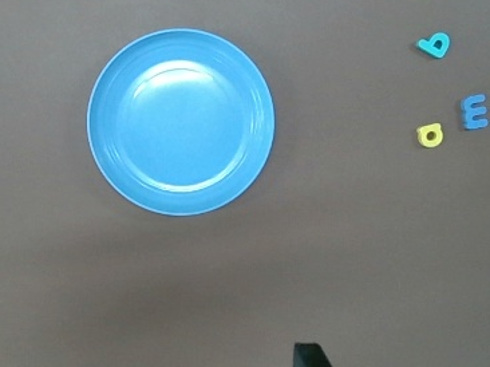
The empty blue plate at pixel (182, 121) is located 0.415 m from the end effector's fingertips.
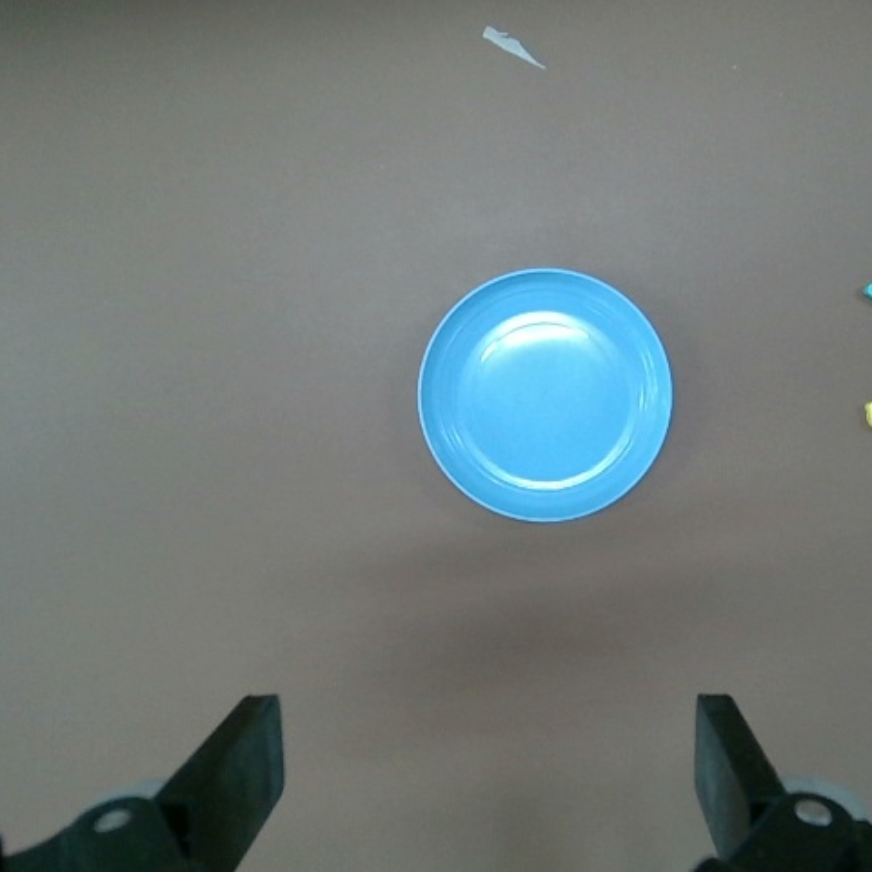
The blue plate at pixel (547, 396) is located 0.415 m from the end effector's fingertips.
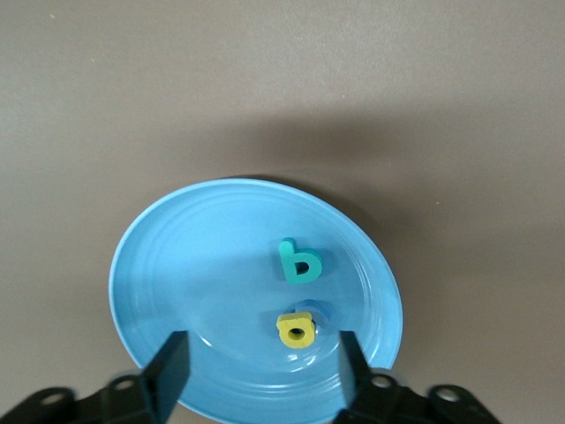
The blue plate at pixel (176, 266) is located 0.102 m from the end effector's fingertips.
